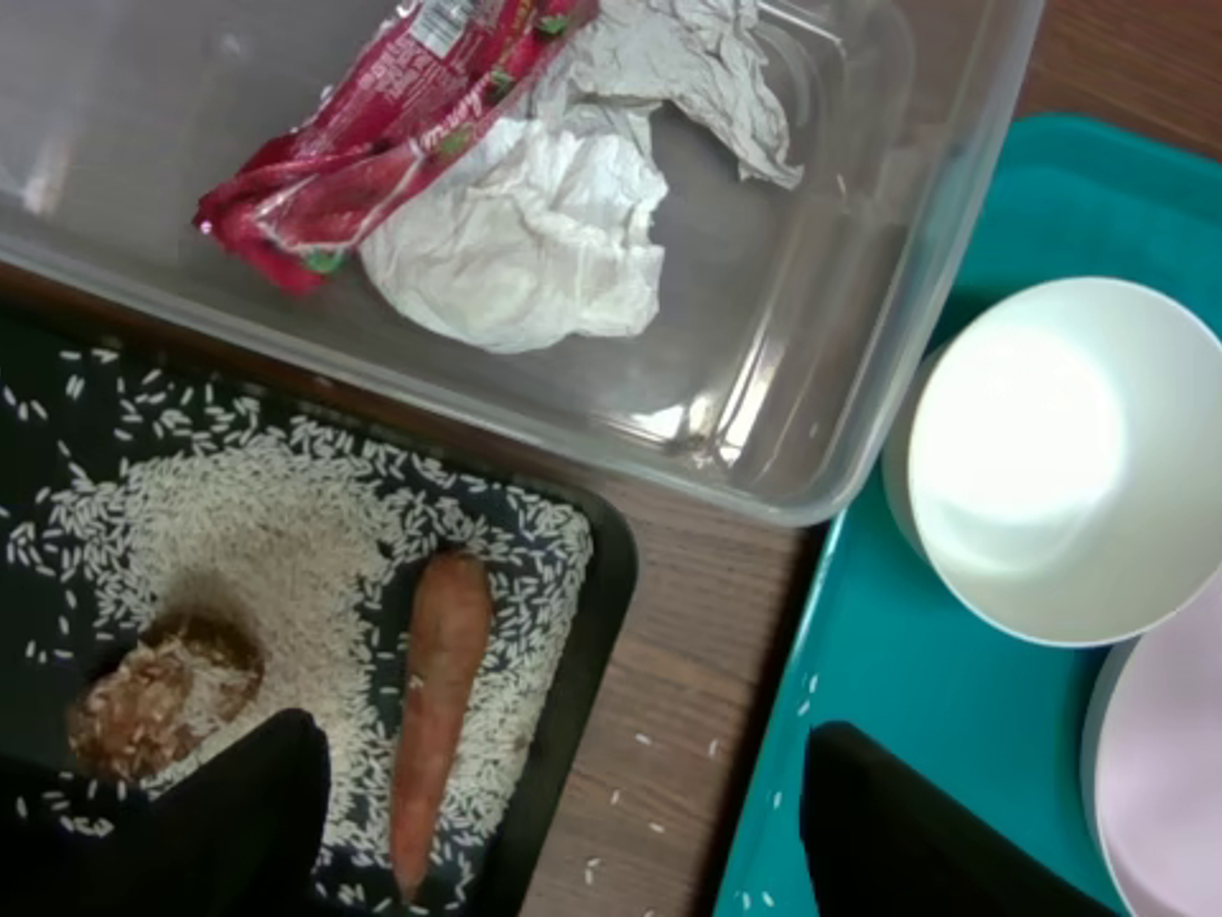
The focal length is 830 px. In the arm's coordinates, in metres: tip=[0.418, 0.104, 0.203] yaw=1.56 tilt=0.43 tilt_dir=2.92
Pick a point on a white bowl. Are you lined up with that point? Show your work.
White bowl: at (1078, 447)
Spot straight below the gripper: (511, 534)
Error right in the picture: about 0.214 m
Error up in the picture: about 0.033 m
Picture right, in the arm's axes = (cos(yaw), sin(yaw)) = (cos(1.56), sin(1.56)) = (0.011, 1.000)
Picture up, in the arm's axes = (-sin(yaw), cos(yaw)) = (-1.000, 0.011)
Move = error right * picture right + error up * picture up = 0.214 * (0.011, 1.000) + 0.033 * (-1.000, 0.011) = (-0.031, 0.214) m
Goal = tip + move = (0.418, 0.104) + (-0.031, 0.214) = (0.387, 0.318) m
Distance to move = sqrt((-0.031)^2 + 0.214^2) = 0.216 m
Lined up (within 0.02 m)? 0.216 >= 0.02, so no
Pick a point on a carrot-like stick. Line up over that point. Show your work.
Carrot-like stick: at (454, 594)
Spot straight below the gripper: (511, 534)
Error right in the picture: about -0.019 m
Error up in the picture: about -0.016 m
Picture right, in the arm's axes = (cos(yaw), sin(yaw)) = (cos(1.56), sin(1.56)) = (0.011, 1.000)
Picture up, in the arm's axes = (-sin(yaw), cos(yaw)) = (-1.000, 0.011)
Move = error right * picture right + error up * picture up = -0.019 * (0.011, 1.000) + (-0.016) * (-1.000, 0.011) = (0.016, -0.019) m
Goal = tip + move = (0.418, 0.104) + (0.016, -0.019) = (0.434, 0.085) m
Distance to move = sqrt(0.016^2 + (-0.019)^2) = 0.025 m
Lined up before moving (within 0.02 m)? 0.025 >= 0.02, so no
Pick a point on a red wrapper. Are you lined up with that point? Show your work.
Red wrapper: at (454, 54)
Spot straight below the gripper: (511, 534)
Error right in the picture: about -0.020 m
Error up in the picture: about 0.158 m
Picture right, in the arm's axes = (cos(yaw), sin(yaw)) = (cos(1.56), sin(1.56)) = (0.011, 1.000)
Picture up, in the arm's axes = (-sin(yaw), cos(yaw)) = (-1.000, 0.011)
Move = error right * picture right + error up * picture up = -0.020 * (0.011, 1.000) + 0.158 * (-1.000, 0.011) = (-0.158, -0.018) m
Goal = tip + move = (0.418, 0.104) + (-0.158, -0.018) = (0.260, 0.086) m
Distance to move = sqrt((-0.158)^2 + (-0.018)^2) = 0.159 m
Lined up (within 0.02 m)? 0.159 >= 0.02, so no
